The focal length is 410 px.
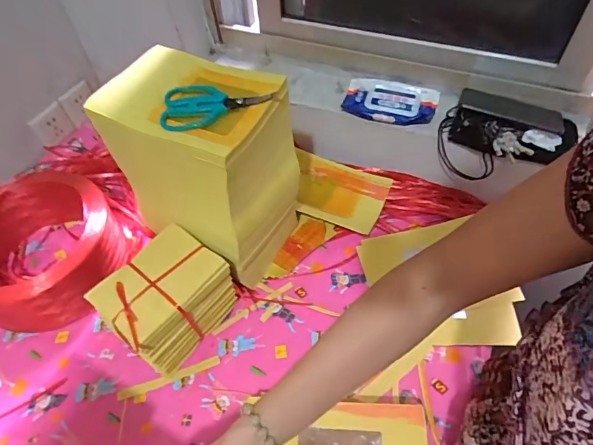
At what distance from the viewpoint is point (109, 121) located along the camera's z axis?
1.796 ft

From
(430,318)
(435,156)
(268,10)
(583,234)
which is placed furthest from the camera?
(268,10)

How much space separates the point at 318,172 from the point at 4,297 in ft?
1.893

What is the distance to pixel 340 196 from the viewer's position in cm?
79.5

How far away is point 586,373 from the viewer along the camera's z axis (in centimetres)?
21.7

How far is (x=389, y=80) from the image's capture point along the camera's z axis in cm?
78.5

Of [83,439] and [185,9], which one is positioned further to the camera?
[185,9]

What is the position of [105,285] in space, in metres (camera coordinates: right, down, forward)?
(-0.268, 0.089, 0.569)

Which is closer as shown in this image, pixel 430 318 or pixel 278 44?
pixel 430 318

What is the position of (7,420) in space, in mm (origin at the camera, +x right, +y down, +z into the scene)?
(-433, 297, 609)

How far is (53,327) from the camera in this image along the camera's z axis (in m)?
0.697

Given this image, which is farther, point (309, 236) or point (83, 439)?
point (309, 236)

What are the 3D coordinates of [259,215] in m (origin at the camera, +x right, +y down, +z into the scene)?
(-0.055, -0.010, 0.607)

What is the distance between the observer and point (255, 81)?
57.4 centimetres

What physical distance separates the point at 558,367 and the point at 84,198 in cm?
72.8

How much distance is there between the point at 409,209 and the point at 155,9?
645 millimetres

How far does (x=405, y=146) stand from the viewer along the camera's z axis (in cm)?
75.5

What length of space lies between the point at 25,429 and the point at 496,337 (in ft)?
2.349

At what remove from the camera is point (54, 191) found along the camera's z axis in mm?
727

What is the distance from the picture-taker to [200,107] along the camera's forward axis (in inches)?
21.12

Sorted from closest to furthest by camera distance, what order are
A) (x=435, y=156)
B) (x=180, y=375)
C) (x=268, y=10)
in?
(x=180, y=375)
(x=435, y=156)
(x=268, y=10)

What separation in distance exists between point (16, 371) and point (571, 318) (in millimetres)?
760

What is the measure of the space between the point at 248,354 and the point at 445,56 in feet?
1.982
